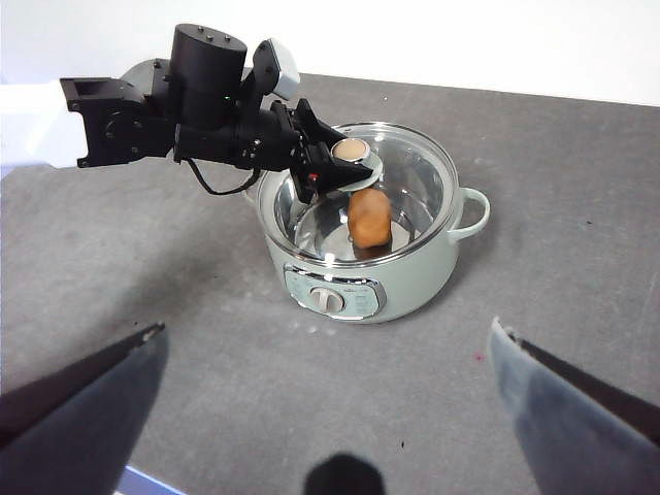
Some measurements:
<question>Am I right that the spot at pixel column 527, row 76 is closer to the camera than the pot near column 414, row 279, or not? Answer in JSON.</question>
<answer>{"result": false}</answer>
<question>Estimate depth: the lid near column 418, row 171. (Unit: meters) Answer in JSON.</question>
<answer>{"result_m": 0.588}</answer>
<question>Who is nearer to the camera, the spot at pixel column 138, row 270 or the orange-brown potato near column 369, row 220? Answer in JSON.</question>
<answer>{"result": "orange-brown potato near column 369, row 220"}</answer>
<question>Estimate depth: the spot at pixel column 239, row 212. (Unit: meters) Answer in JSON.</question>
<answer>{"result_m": 0.742}</answer>
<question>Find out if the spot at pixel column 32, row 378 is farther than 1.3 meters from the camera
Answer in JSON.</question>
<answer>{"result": false}</answer>
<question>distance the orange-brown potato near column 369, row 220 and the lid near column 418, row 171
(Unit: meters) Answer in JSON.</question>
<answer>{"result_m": 0.092}</answer>
